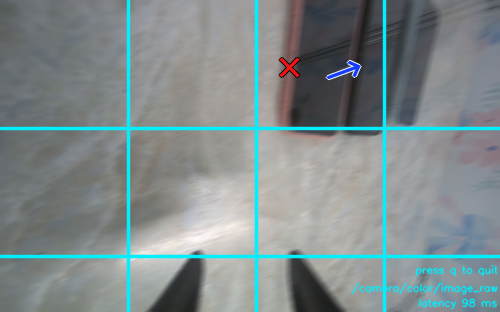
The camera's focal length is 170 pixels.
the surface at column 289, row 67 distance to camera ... 13.3 centimetres
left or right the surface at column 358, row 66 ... right
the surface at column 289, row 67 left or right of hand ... right
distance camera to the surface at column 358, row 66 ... 17.8 centimetres
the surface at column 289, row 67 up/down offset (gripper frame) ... up by 8.7 centimetres
